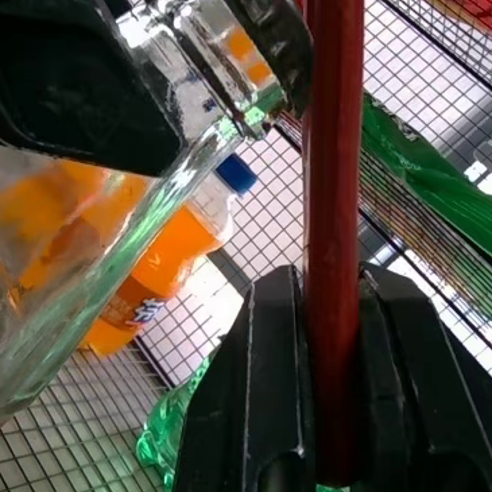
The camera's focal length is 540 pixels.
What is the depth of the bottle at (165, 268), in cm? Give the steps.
True size ≈ 15.9 cm
Opposite edges: (94, 351), (250, 169)
Apparent size = √((250 - 94)² + (351 - 169)²) = 240 px
Distance from the camera = focal length × true size / apparent size = 540 × 15.9 / 240 = 35.8 cm
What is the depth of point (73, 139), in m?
0.064
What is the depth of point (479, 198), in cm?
20.2
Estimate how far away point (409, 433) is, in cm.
6.1
